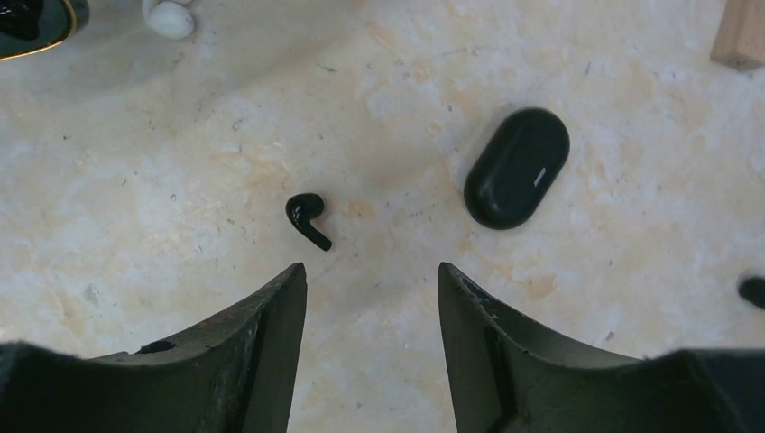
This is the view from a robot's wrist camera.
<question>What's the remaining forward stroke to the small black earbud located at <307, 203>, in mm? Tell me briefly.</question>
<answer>Looks like 47mm.</answer>
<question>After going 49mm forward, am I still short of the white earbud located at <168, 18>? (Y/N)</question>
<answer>Y</answer>
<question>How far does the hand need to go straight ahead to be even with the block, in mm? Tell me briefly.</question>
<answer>Around 136mm forward.</answer>
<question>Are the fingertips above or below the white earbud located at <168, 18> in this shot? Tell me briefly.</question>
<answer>In the shot, the fingertips are below the white earbud located at <168, 18>.</answer>
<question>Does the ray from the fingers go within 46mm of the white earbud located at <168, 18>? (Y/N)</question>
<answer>N</answer>
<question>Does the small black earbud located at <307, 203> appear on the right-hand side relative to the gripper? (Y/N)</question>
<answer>N</answer>
